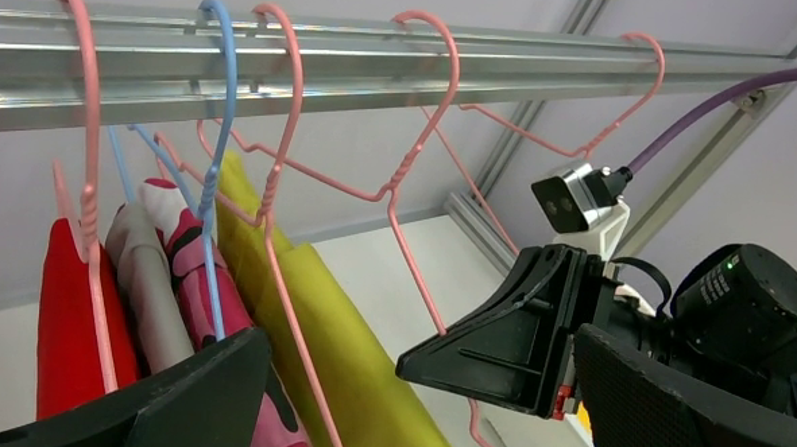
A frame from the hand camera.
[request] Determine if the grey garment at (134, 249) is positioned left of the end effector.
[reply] Yes.
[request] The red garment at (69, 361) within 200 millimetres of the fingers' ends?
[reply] No.
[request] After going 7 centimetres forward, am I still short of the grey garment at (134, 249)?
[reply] Yes.
